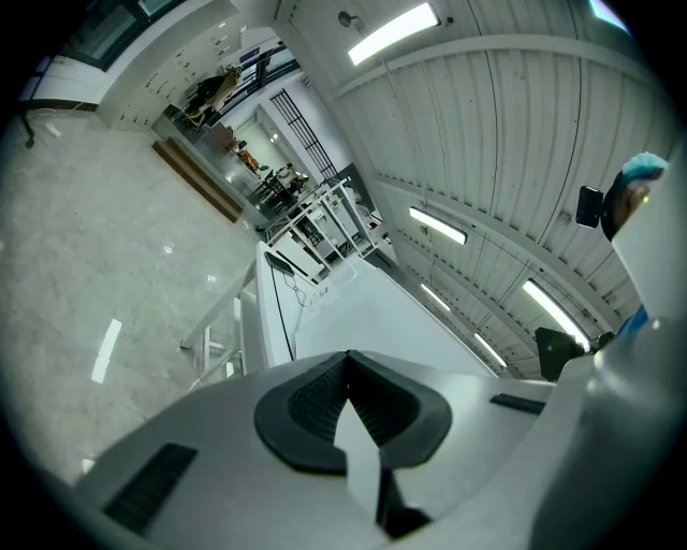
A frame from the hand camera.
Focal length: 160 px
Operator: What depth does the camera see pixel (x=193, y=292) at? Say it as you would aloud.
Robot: ninety-seven centimetres
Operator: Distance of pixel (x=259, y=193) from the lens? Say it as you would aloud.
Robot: three hundred forty-four centimetres
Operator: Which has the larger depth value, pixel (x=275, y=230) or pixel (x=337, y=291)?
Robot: pixel (x=275, y=230)
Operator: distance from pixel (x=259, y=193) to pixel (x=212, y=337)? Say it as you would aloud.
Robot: three hundred seventy centimetres
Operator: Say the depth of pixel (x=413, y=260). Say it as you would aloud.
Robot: four hundred twenty-six centimetres
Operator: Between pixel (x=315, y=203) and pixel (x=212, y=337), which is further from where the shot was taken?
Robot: pixel (x=315, y=203)
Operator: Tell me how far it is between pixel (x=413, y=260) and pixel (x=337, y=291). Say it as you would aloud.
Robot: four hundred thirty-six centimetres
